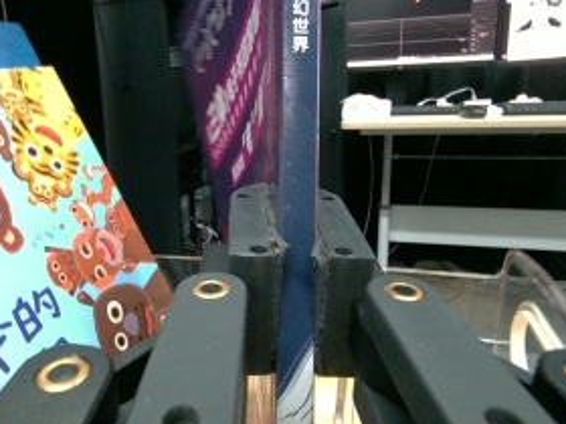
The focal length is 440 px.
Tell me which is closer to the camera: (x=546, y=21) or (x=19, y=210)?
(x=19, y=210)

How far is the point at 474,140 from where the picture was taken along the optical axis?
5.600 ft

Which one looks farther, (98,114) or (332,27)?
(332,27)

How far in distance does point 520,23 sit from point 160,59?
113.5cm

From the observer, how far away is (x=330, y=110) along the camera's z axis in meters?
1.40

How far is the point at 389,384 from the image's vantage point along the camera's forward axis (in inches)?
2.86

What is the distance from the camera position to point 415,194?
182.1 cm

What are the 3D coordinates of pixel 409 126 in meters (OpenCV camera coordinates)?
(0.356, -0.245, 1.283)

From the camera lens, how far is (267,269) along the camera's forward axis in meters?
0.08

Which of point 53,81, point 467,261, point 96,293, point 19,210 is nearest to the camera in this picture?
point 19,210

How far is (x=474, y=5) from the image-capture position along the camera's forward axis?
147.4 cm

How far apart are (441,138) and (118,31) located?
122.2 cm

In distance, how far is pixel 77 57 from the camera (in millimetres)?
1140

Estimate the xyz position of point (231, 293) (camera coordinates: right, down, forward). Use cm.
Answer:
(-0.8, 1.3, 7.0)

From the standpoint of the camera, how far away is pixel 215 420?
0.153ft

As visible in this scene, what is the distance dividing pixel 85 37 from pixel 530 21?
134.4cm

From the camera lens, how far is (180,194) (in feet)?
4.74

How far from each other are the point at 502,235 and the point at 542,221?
139 millimetres

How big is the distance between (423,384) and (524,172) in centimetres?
186.4

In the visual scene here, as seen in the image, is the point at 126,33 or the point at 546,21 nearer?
the point at 126,33

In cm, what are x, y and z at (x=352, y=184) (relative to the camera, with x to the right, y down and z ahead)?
(24.2, -9.7, 158.2)

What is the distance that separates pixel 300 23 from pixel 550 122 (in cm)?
133.7

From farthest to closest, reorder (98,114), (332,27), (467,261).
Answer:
(467,261) → (332,27) → (98,114)
